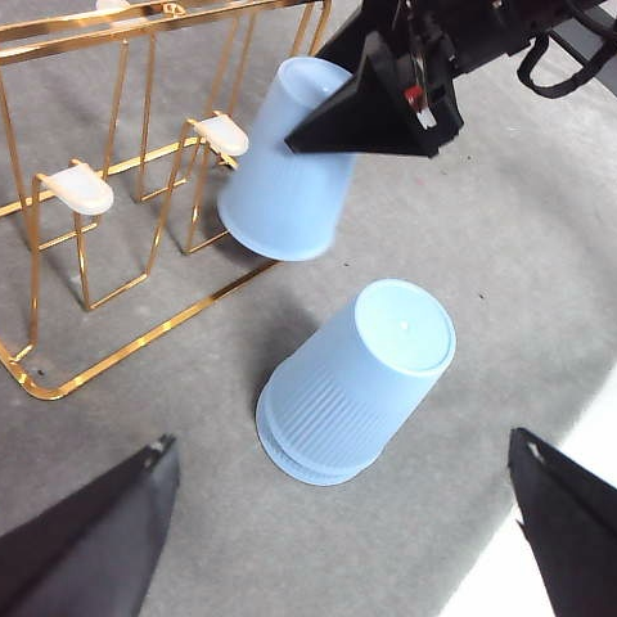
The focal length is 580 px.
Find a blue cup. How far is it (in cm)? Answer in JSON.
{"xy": [339, 397], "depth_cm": 30.1}
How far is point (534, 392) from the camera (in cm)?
48.2
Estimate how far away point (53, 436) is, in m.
0.322
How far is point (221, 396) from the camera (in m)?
0.373
